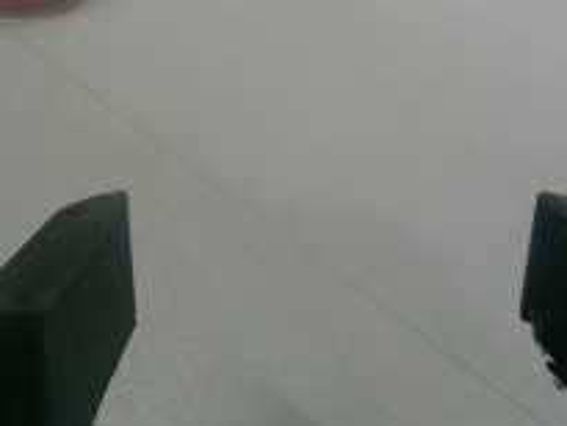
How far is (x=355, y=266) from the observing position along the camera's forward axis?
180 millimetres

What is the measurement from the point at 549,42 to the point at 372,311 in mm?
183

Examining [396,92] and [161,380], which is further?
[396,92]

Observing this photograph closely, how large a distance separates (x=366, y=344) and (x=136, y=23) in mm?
167

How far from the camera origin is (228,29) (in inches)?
10.06

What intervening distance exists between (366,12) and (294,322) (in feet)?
0.563

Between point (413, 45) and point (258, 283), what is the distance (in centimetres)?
14.7

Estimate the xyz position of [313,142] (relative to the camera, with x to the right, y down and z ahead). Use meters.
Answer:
(0.011, -0.025, 0.214)

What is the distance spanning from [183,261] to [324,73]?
109mm

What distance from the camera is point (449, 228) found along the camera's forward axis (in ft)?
0.639

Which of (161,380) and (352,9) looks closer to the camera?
(161,380)

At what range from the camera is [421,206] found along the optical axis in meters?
0.200

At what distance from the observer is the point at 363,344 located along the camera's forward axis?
16.3cm

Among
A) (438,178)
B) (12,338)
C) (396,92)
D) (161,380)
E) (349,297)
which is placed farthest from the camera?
(396,92)

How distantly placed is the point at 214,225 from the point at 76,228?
3.98 inches

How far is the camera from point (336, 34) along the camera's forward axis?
0.861 ft

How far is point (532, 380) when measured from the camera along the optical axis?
0.532ft

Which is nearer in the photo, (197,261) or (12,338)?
(12,338)

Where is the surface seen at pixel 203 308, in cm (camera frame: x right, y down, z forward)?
(-2.2, 2.6, 16.4)

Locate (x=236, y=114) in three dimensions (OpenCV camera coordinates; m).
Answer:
(-0.017, -0.036, 0.219)

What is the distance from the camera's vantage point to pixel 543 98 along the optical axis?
0.819 ft

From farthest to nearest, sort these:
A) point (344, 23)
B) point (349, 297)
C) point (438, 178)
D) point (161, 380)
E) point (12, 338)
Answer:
point (344, 23)
point (438, 178)
point (349, 297)
point (161, 380)
point (12, 338)

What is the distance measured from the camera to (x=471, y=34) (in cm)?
27.6
